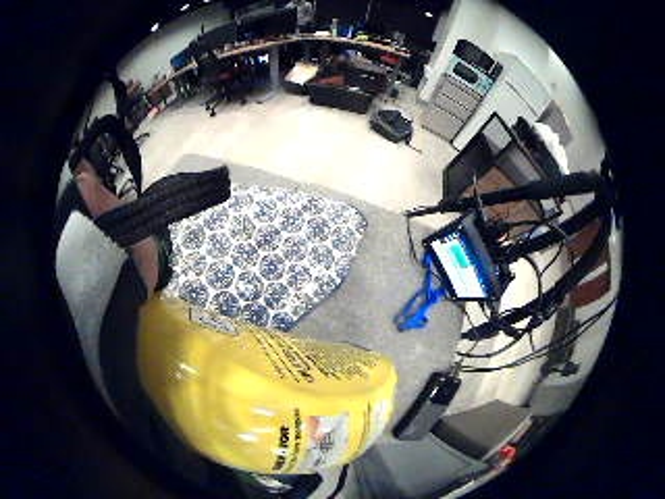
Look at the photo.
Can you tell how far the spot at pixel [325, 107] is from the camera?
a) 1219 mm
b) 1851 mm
a)
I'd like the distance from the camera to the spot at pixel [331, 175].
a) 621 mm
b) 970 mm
b)
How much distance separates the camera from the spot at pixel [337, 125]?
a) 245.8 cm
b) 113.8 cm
b)
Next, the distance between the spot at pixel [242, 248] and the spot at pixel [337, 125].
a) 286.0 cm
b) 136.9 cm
b)
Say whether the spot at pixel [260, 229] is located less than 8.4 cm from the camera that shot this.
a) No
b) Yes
a)
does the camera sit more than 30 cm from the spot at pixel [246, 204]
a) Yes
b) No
b)
